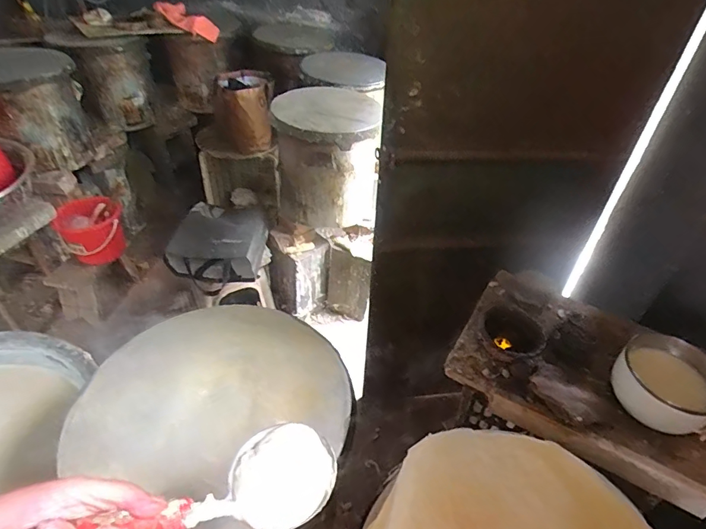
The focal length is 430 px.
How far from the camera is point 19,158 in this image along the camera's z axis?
5.410 feet

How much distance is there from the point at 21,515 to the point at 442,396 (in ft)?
4.218

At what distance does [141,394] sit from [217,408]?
4.53 inches

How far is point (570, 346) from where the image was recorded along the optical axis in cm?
78.6

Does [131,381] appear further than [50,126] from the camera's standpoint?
No

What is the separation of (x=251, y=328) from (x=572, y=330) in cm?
58.1

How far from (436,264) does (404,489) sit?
0.838 meters

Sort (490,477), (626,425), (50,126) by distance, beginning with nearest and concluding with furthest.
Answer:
(490,477), (626,425), (50,126)

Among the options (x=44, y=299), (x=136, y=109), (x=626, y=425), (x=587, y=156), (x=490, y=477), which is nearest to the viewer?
(x=490, y=477)

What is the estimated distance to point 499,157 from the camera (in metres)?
1.106

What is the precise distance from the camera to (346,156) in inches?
61.29

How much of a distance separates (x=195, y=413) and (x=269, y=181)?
1.806 metres

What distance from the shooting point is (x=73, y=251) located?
182.3 centimetres

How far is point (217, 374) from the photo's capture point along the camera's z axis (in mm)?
679

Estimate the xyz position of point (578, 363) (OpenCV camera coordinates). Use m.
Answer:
(0.416, 0.183, 0.777)

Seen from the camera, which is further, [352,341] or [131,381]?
[352,341]

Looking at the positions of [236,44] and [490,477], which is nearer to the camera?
[490,477]

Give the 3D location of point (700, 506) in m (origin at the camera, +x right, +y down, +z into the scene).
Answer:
(0.496, 0.346, 0.592)

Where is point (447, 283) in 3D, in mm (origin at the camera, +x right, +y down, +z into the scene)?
(300, 59, 1354)

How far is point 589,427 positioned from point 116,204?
1.825 meters

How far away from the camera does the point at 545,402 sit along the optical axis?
67.7 centimetres

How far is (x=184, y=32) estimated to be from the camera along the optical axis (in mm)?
1984

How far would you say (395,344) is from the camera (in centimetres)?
148.8
